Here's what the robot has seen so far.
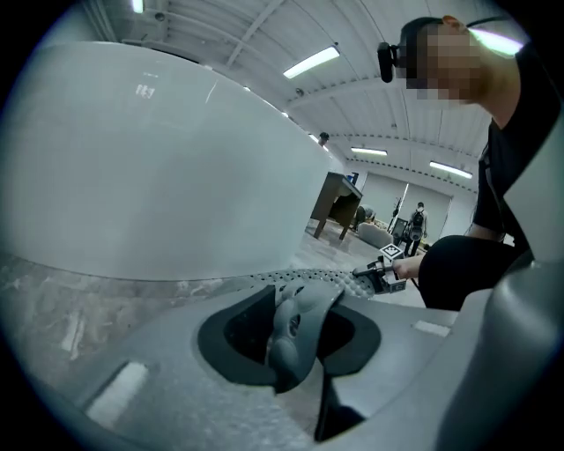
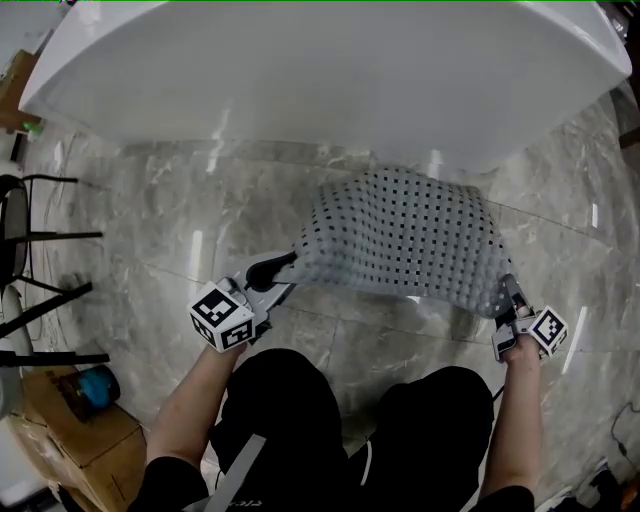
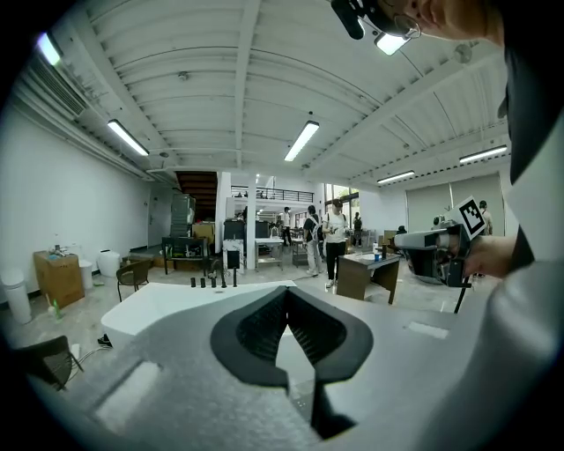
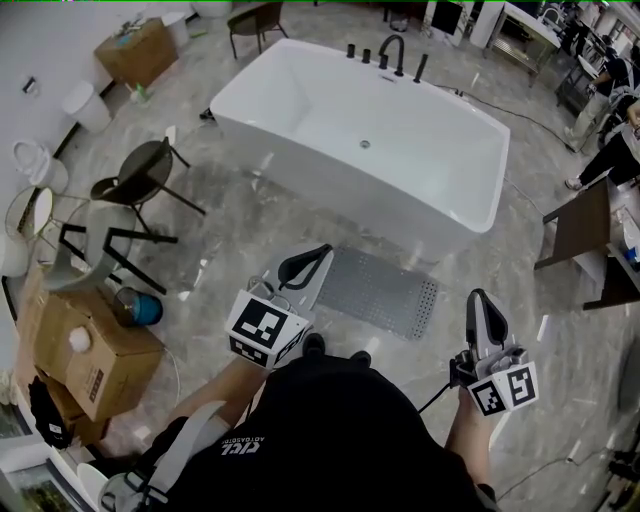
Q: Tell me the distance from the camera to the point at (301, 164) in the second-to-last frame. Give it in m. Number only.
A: 3.55
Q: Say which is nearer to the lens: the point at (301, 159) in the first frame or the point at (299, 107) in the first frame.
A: point at (301, 159) in the first frame
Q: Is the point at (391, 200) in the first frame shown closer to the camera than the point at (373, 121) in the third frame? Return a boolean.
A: False
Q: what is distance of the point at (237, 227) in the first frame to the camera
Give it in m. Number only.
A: 0.40
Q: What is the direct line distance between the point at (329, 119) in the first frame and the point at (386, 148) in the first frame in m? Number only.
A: 2.01
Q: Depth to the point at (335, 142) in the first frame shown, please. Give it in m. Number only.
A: 4.26
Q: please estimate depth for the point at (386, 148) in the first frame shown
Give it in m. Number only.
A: 3.24
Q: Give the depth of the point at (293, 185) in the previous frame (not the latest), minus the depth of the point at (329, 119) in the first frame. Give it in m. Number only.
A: 1.47
